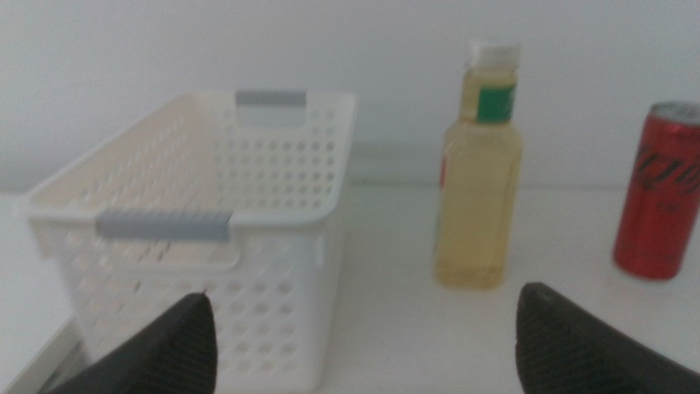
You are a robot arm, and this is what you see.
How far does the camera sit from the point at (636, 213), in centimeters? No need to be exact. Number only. 42
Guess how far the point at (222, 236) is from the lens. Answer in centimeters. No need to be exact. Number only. 26
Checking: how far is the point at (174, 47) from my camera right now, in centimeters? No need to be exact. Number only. 58
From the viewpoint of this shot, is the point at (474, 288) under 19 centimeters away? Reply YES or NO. NO.
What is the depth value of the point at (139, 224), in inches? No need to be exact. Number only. 10
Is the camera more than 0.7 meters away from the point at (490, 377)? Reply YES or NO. NO.
